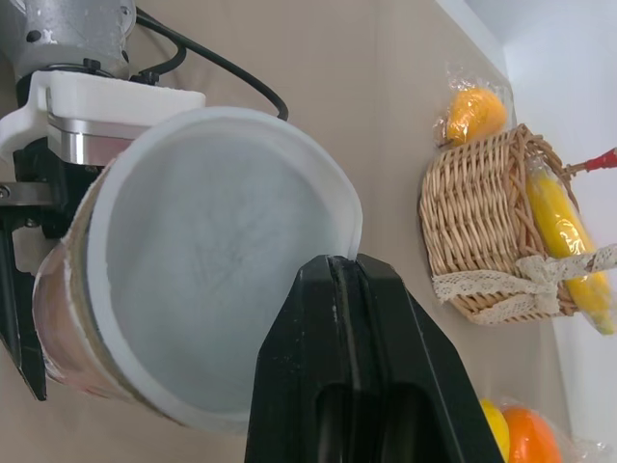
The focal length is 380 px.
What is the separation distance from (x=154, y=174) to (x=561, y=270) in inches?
12.90

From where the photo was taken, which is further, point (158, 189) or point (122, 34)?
point (122, 34)

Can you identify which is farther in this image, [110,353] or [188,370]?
[188,370]

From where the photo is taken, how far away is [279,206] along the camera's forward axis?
10.4 centimetres

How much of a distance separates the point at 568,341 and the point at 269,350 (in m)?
0.60

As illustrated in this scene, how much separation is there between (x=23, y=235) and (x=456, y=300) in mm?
351

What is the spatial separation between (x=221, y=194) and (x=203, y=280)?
0.074 ft

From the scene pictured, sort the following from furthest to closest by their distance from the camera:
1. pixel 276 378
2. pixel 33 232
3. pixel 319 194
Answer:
pixel 33 232 > pixel 319 194 > pixel 276 378

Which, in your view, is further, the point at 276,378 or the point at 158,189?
the point at 158,189

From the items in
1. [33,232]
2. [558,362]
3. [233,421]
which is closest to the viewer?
[233,421]

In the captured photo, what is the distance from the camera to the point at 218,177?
9.4 centimetres

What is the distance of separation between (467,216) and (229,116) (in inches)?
12.43

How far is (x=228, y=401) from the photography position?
0.09 m

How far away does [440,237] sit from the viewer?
37.1cm

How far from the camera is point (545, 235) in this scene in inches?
14.26

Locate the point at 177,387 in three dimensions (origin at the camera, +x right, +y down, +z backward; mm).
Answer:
(-29, 33, -81)

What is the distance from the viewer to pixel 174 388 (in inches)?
3.16

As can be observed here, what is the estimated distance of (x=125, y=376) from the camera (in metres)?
0.07

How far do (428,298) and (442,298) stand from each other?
14 mm

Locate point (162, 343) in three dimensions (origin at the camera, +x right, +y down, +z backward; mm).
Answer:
(-34, 25, -86)

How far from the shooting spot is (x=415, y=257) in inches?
14.90

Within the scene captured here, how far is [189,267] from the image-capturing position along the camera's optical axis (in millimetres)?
96

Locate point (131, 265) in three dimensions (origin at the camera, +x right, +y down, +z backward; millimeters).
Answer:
(-41, 8, -85)
